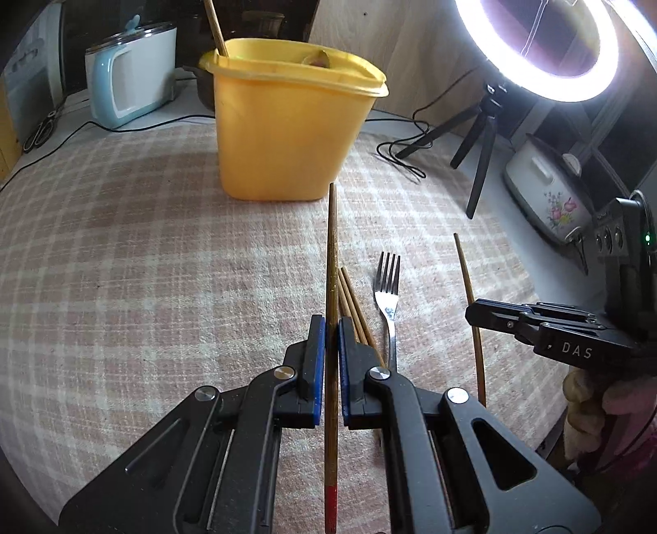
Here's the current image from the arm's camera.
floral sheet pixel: Not in the image.
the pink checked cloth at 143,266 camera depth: 17.0 centimetres.
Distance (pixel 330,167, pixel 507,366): 28.8 centimetres.
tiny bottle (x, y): Tiny bottle not visible.
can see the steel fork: Yes.
